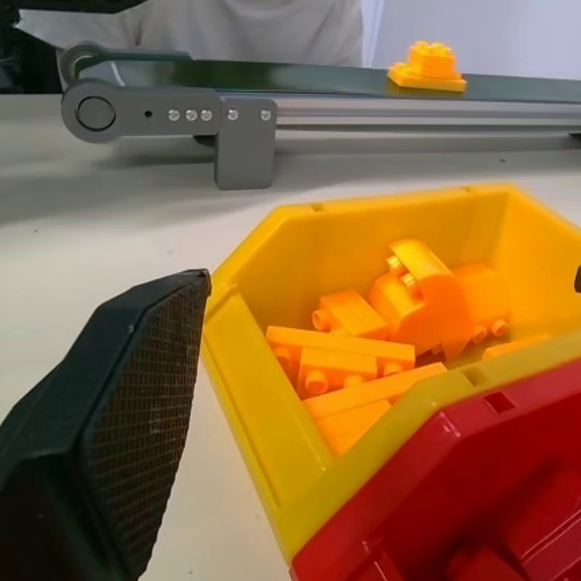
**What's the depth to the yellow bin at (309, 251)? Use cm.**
24.0cm

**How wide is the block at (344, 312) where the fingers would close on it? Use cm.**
3.0cm

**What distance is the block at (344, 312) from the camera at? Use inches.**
9.8in

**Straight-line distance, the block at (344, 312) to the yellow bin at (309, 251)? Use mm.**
33mm

